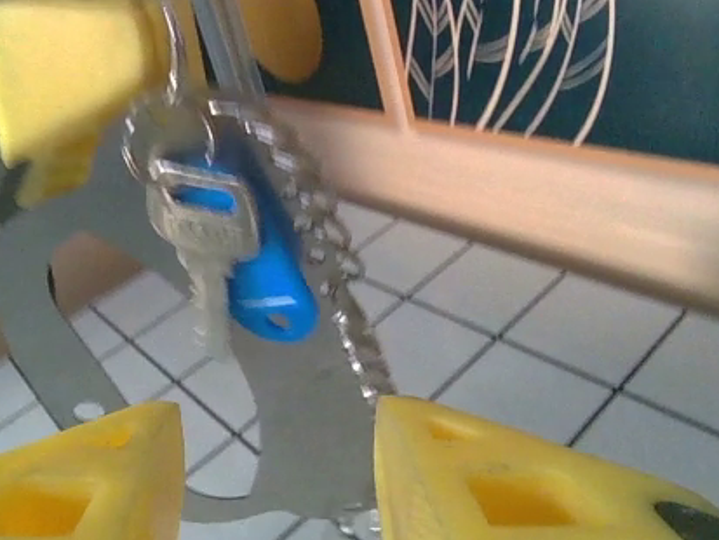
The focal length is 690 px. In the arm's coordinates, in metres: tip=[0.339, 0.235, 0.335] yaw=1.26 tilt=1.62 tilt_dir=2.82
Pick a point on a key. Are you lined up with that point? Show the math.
Key: at (201, 208)
Spot straight below the gripper: below the image
Offset right in the image ≈ -0.016 m
Offset up in the image ≈ 0.067 m
Image right, in the arm's axes = (cos(yaw), sin(yaw)) = (cos(1.26), sin(1.26)) = (0.306, 0.952)
Image up, in the arm's axes = (-sin(yaw), cos(yaw)) = (-0.952, 0.306)
Move = offset right · image right + offset up · image up = -0.016 · (0.306, 0.952) + 0.067 · (-0.952, 0.306) = (-0.069, 0.005) m
Target = tip + move = (0.339, 0.235) + (-0.069, 0.005) = (0.270, 0.240) m
Distance to move = √((-0.069)² + 0.005²) = 0.069 m
Lined up (within 0.02 m)? 0.069 ≥ 0.02, so no
